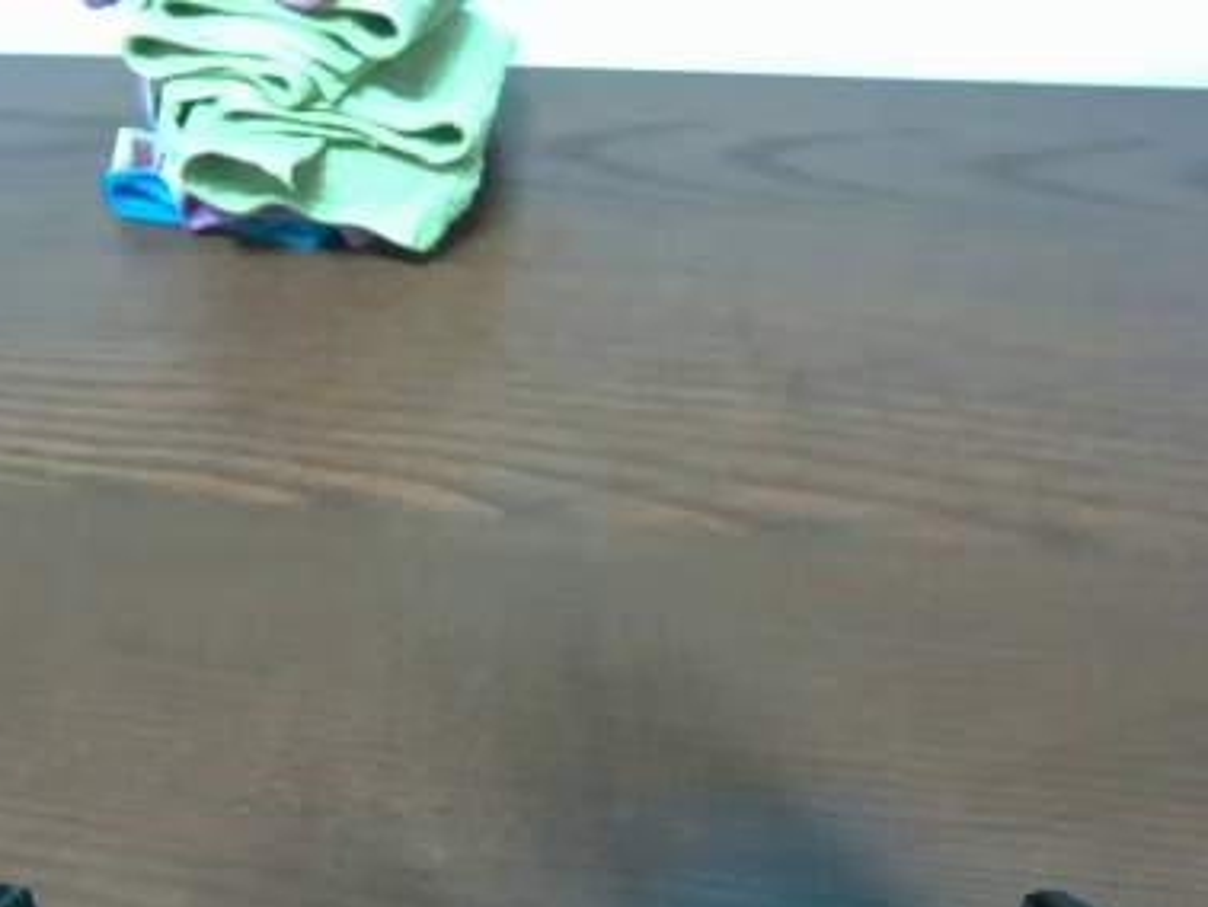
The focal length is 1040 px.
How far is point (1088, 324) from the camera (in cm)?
39.0
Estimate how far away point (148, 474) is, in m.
0.335
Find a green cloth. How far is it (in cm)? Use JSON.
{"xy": [365, 161], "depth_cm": 39.5}
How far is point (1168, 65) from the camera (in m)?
0.541
